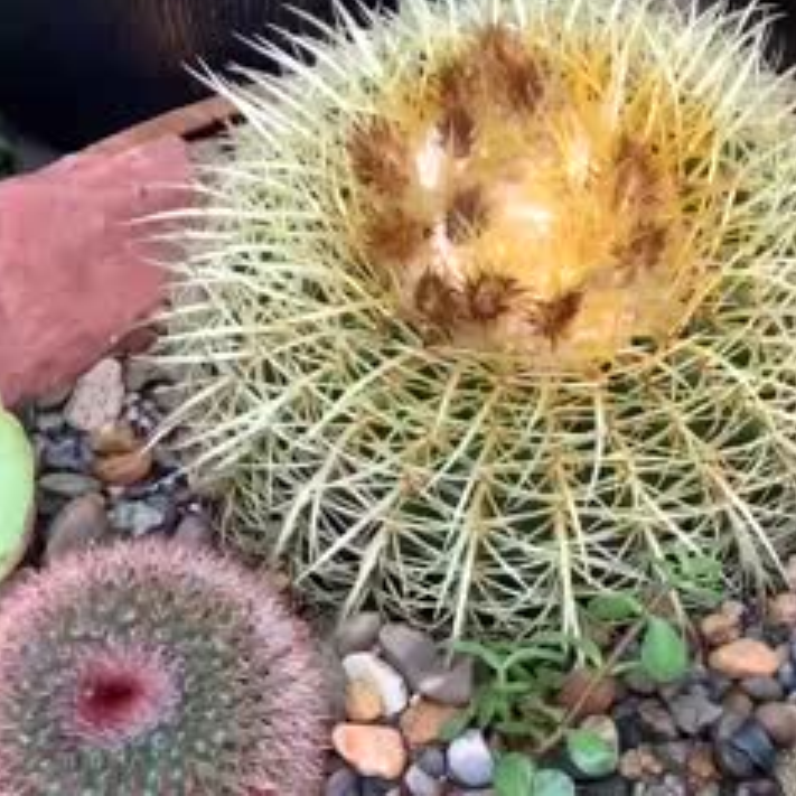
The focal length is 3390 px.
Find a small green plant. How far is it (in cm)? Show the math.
Position in the image: (565, 656)
Edges: (451, 733), (720, 582)
Span in the image = sqrt((720 - 451)^2 + (733 - 582)^2) = 308 px
Real span ≈ 11.7 cm
Distance = focal length * real span / span in the image = 3390 * 11.7 / 308 = 128.8 cm
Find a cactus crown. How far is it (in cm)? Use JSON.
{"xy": [528, 300], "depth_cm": 122.4}
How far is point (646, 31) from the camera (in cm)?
133.2
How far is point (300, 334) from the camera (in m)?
1.246
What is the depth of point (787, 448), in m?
1.266
